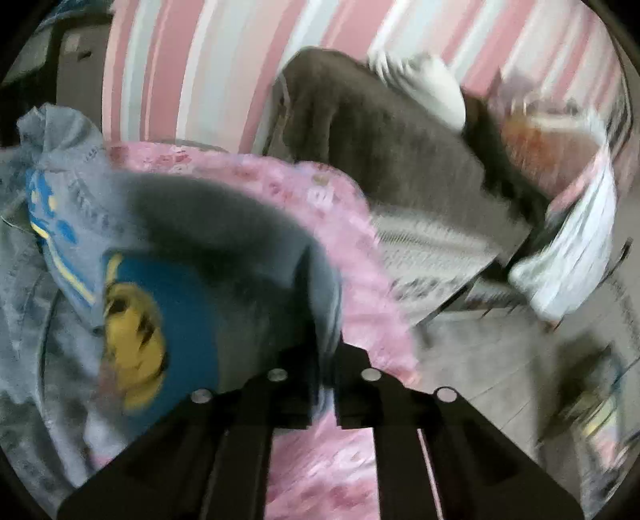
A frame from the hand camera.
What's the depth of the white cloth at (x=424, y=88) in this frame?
15.6 in
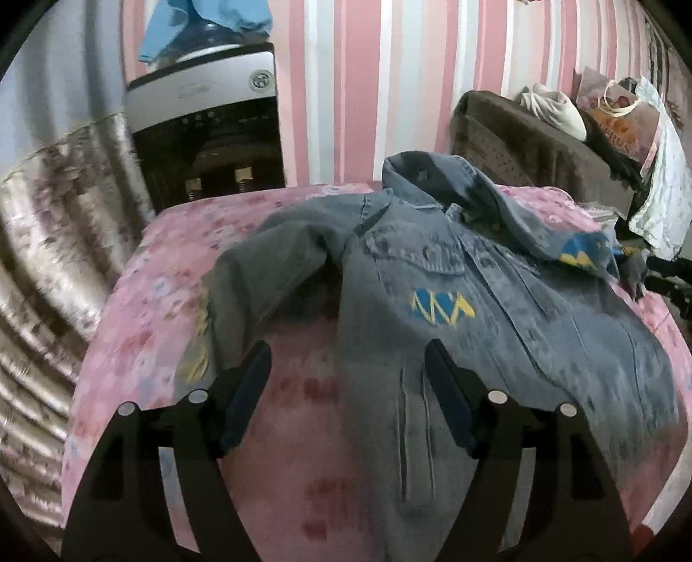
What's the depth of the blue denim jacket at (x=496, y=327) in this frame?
9.5 in
